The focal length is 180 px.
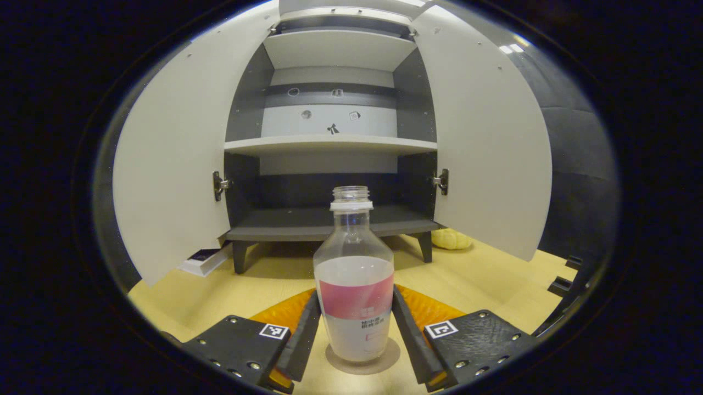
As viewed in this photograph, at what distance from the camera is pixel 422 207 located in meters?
0.444

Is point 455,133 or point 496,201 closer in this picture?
point 496,201

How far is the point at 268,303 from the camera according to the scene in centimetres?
26.0

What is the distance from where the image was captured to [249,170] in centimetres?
43.9

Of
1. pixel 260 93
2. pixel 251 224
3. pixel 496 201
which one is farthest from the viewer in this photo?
pixel 260 93

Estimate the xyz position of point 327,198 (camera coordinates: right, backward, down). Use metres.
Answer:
(-0.083, -0.585, -0.005)

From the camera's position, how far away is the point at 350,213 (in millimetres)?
109

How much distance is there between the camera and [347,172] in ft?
1.912

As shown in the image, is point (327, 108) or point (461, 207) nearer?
point (461, 207)

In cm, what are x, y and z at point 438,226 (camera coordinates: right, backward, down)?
(19.7, -36.2, 6.9)

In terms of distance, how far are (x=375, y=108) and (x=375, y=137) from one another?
40.2 cm

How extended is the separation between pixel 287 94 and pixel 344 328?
750mm

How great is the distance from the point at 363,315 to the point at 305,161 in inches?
21.02

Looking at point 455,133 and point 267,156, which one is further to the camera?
point 267,156

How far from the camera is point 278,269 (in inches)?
15.03

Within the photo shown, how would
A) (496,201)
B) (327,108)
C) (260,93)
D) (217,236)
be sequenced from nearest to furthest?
1. (496,201)
2. (217,236)
3. (260,93)
4. (327,108)

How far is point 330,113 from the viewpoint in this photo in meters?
0.576

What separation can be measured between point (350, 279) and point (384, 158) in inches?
21.88

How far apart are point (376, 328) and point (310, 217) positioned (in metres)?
0.350

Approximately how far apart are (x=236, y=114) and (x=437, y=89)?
0.520m

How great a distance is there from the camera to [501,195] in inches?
8.00

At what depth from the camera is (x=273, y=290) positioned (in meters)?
0.304

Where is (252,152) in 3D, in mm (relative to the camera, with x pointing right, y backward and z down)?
(-245, -367, -133)
